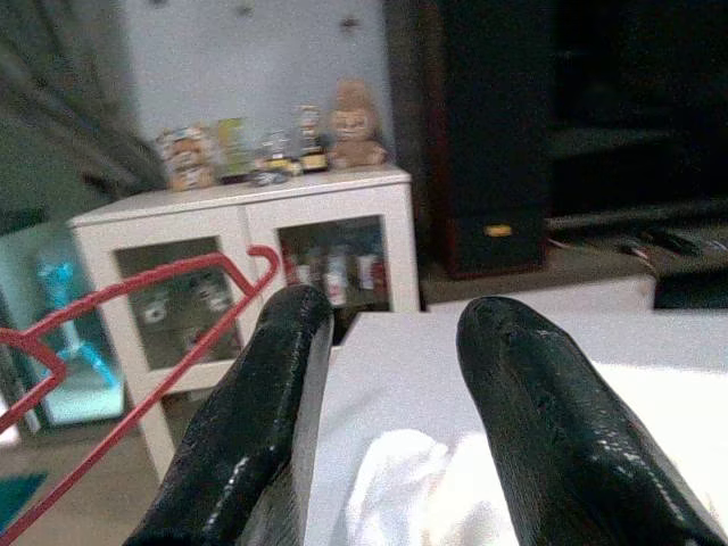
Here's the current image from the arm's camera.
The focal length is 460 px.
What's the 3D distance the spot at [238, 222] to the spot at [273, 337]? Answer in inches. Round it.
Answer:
~37 in.
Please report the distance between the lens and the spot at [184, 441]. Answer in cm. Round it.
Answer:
~6 cm.
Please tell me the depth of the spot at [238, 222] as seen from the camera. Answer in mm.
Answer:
~963 mm.
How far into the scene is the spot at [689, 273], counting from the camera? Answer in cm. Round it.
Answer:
~95 cm.
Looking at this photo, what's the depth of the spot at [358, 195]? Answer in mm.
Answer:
~946 mm.
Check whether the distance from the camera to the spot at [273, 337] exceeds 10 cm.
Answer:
No.
